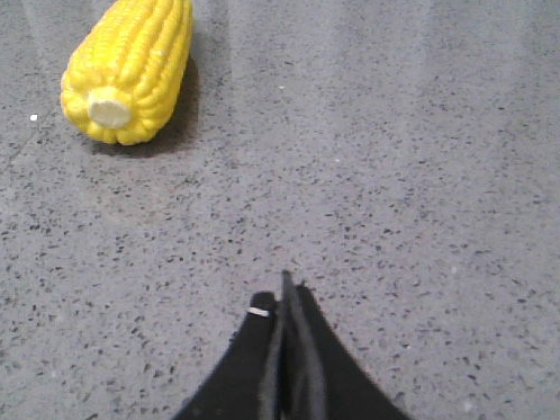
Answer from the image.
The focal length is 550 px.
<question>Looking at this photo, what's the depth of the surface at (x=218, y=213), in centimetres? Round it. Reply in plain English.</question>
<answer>The surface at (x=218, y=213) appears at a camera distance of 22 centimetres.</answer>
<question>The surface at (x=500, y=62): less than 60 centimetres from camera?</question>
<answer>Yes.</answer>
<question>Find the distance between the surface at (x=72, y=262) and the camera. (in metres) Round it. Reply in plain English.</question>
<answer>The distance between the lens and the surface at (x=72, y=262) is 0.20 metres.</answer>
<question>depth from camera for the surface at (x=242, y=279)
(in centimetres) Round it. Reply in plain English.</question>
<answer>In camera coordinates, the surface at (x=242, y=279) has a depth of 19 centimetres.</answer>
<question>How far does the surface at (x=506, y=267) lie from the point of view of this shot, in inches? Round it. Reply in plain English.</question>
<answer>From the lens, the surface at (x=506, y=267) is about 8 inches away.</answer>
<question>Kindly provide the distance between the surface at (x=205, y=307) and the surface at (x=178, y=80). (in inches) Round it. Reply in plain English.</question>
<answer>Measured point to point, the surface at (x=205, y=307) and the surface at (x=178, y=80) are 5 inches apart.</answer>
